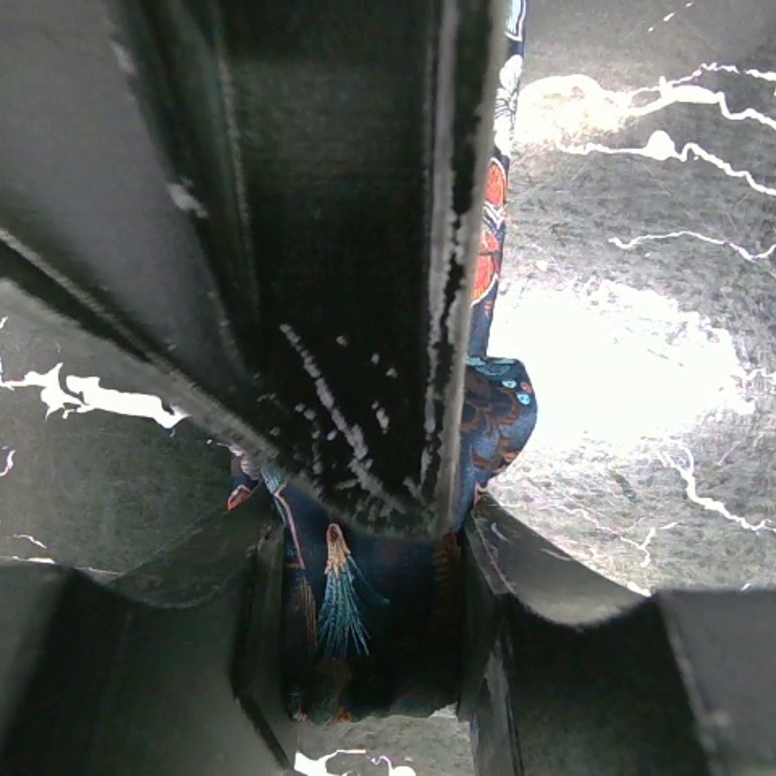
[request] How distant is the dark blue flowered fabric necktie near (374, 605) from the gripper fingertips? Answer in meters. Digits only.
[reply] 0.047
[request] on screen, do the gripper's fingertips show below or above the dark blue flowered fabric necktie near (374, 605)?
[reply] above
